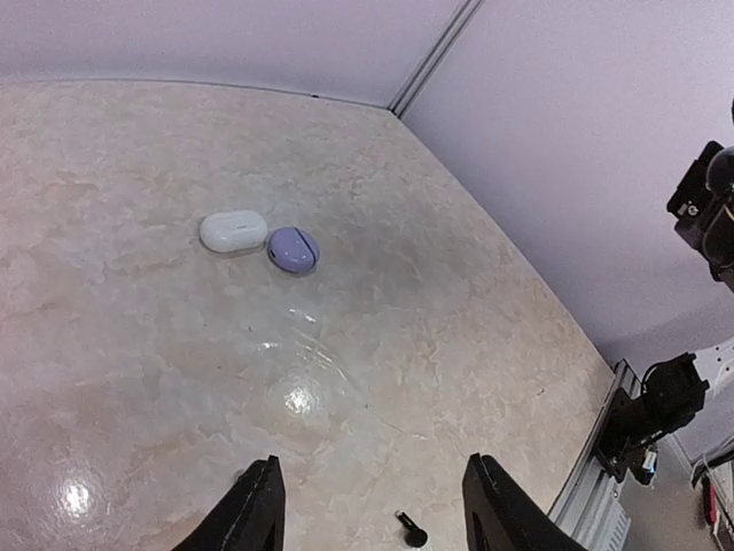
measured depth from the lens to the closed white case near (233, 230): 342 millimetres
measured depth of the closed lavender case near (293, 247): 370 millimetres
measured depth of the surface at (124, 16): 389 millimetres
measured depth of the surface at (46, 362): 204 millimetres
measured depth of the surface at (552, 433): 421 millimetres
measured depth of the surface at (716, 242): 141 millimetres
